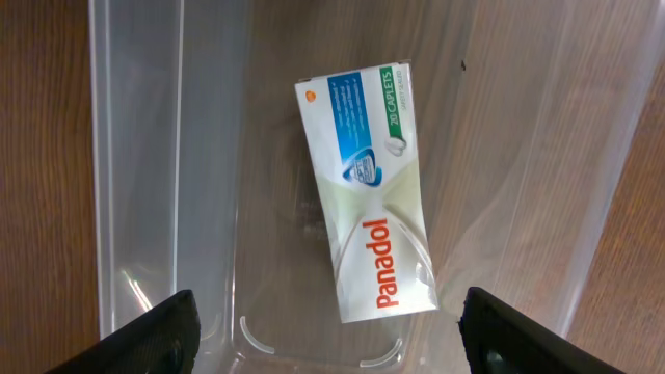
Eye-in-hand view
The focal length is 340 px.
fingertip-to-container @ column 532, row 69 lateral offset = 103 millimeters to the right
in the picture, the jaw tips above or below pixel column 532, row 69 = below
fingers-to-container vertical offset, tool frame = 51 millimeters up
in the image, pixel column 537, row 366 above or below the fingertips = below
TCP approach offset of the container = 112 millimeters
